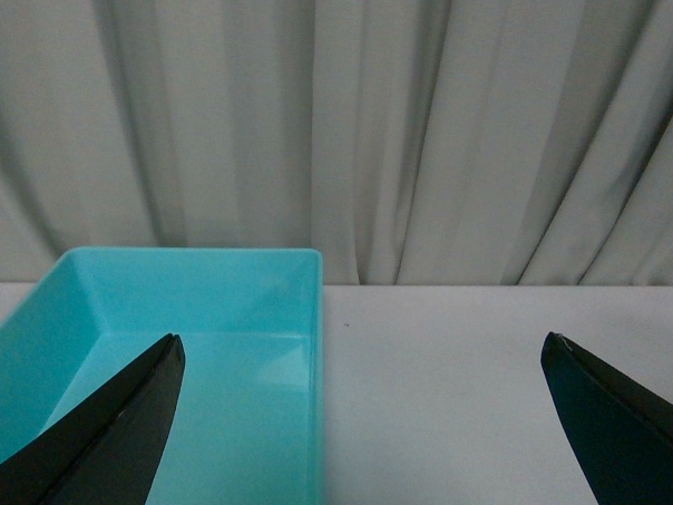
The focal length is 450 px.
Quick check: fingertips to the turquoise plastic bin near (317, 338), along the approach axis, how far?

17.4 centimeters.

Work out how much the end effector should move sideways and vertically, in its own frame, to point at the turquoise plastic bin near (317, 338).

Left by 0.8 centimeters, down by 15.6 centimeters.

